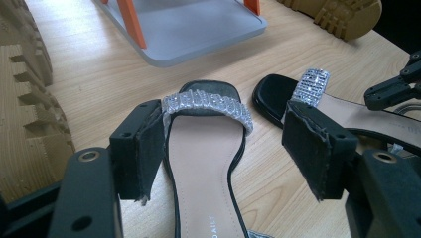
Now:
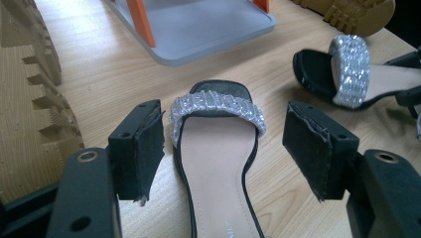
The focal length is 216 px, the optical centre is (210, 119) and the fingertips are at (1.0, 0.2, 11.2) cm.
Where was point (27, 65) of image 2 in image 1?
[14, 64]
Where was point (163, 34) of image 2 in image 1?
[154, 35]
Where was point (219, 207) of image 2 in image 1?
[204, 203]
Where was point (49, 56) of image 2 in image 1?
[39, 56]
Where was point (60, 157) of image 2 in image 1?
[44, 151]
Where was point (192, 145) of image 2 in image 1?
[179, 143]
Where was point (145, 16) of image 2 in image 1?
[136, 17]
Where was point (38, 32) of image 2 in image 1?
[28, 32]
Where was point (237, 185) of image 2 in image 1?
[223, 182]
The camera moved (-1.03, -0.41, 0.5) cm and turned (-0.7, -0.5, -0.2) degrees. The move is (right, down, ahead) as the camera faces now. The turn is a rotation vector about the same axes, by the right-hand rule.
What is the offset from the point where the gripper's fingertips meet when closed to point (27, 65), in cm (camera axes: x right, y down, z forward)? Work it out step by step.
In image 1: (14, 64)
Lens distortion: small
With the camera's turn undone = (14, 64) rotated by (0.7, 0.5, 0.2) degrees = (17, 61)
Disparity in x = 17 − 27 = -10 px
Pixels from centre = 17 − 210 = -193 px
Depth = (focal length × move right − pixels from centre × move ahead) ÷ disparity = (216 × (-1.03) − (-193) × 0.5) ÷ (-10) = (-222.48 − (-96.5)) ÷ (-10) = -125.98 ÷ (-10) = 12.6 cm
Right of the camera = (x − centre x) × depth ÷ focal length = (27 − 210) × 12.6 ÷ 216 = -10.7 cm
Down from the camera = (y − centre y) × depth ÷ focal length = (65 − 119) × 12.6 ÷ 216 = -3.1 cm
Offset = (right, down, depth) − fingertips = (-10.7, -3.1, 12.6) − (1.0, 0.2, 11.2) = (-11.7, -3.3, 1.4) cm
Between the fingers? no
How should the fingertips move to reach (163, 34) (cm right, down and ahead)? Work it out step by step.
In image 1: (154, 35)
Lens distortion: small
With the camera's turn undone = (154, 35) rotated by (0.7, 0.5, 0.2) degrees = (156, 32)
Disparity in x = 156 − 163 = -7 px, too small to triangulate
Depth ≈ 29.3 cm
Right of the camera = (x − centre x) × depth ÷ focal length = (163 − 210) × 29.3 ÷ 216 = -6.4 cm
Down from the camera = (y − centre y) × depth ÷ focal length = (34 − 119) × 29.3 ÷ 216 = -11.5 cm
Offset = (right, down, depth) − fingertips = (-6.4, -11.5, 29.3) − (1.0, 0.2, 11.2) = (-7.4, -11.7, 18.1) cm
Between the fingers? no
